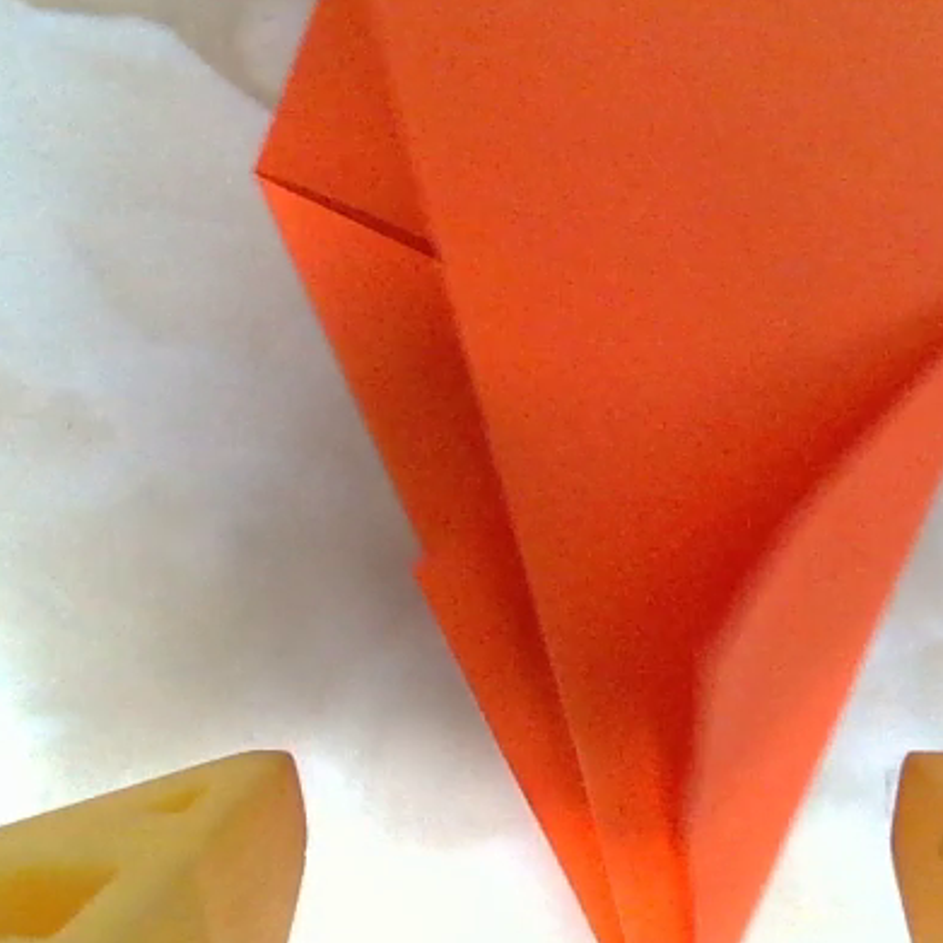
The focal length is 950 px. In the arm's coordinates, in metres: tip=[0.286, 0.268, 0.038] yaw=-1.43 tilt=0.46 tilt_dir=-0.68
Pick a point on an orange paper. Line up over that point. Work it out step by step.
Orange paper: pixel (640, 165)
Where the gripper would land: (524, 694)
Gap right in the image ~ 0.013 m
Gap up in the image ~ 0.065 m
Image right, in the arm's axes = (cos(yaw), sin(yaw)) = (cos(-1.43), sin(-1.43)) = (0.140, -0.990)
Image up, in the arm's axes = (-sin(yaw), cos(yaw)) = (0.990, 0.140)
Move = gap right * image right + gap up * image up = 0.013 * (0.140, -0.990) + 0.065 * (0.990, 0.140) = (0.066, -0.004) m
Target = tip + move = (0.286, 0.268) + (0.066, -0.004) = (0.352, 0.264) m
Length of the move = sqrt(0.066**2 + (-0.004)**2) = 0.066 m
Lined up already (within 0.02 m)? 0.066 >= 0.02, so no
